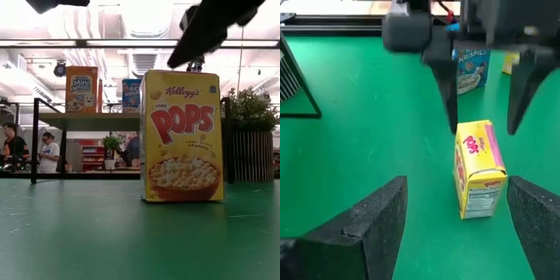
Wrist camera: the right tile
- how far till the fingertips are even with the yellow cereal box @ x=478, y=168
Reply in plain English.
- Along where the gripper points, the separation between its tips and the yellow cereal box @ x=478, y=168 is 12.9 centimeters.
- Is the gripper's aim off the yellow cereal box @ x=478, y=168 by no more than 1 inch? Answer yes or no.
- no
